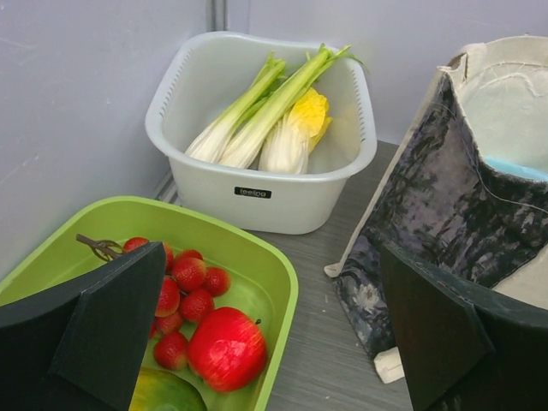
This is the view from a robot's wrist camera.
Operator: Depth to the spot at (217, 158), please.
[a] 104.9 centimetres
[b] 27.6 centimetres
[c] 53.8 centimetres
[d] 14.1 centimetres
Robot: c
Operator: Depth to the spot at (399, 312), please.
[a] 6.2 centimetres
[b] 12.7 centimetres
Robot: b
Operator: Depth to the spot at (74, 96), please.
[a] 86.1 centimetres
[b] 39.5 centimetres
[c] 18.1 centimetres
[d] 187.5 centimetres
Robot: b
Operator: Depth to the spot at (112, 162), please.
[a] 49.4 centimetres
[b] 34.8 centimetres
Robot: a
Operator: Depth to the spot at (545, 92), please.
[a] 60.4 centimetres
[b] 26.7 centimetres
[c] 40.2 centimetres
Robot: c
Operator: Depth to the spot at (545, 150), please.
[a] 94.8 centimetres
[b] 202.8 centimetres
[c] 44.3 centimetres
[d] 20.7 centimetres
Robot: c
